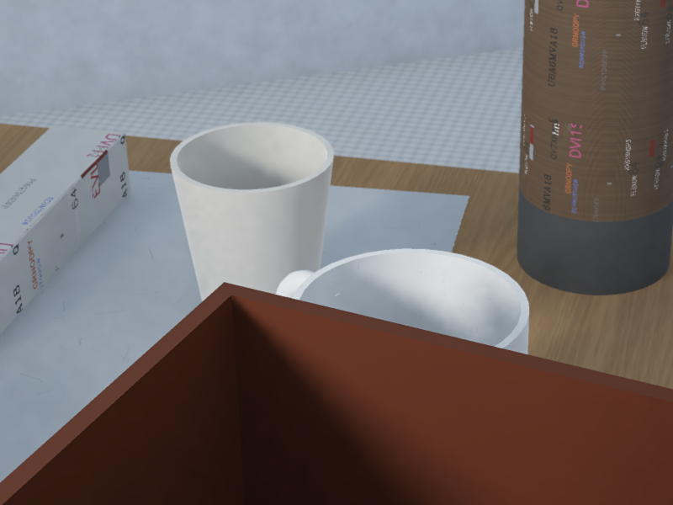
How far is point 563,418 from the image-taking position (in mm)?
523

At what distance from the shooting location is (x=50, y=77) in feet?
10.50

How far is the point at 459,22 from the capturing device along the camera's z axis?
11.108ft

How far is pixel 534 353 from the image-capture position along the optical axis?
2.468 feet

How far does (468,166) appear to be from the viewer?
2962 millimetres

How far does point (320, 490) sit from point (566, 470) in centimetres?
9.7

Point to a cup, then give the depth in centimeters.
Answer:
(253, 219), 72.3 centimeters

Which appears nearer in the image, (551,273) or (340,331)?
(340,331)

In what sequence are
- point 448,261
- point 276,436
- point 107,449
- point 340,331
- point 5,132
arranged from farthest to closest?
point 5,132 > point 448,261 > point 276,436 > point 340,331 > point 107,449

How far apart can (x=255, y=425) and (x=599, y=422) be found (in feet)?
0.43

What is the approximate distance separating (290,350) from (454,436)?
0.06 meters

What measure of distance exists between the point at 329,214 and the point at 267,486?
29.8cm

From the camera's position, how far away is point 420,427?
0.55 meters

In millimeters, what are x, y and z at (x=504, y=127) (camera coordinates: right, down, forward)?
(315, -235, 3104)

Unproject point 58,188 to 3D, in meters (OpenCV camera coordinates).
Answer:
(-0.140, -0.032, 0.830)

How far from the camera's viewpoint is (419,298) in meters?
0.67

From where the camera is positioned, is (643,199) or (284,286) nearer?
(284,286)

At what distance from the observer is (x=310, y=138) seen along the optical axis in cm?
76.7
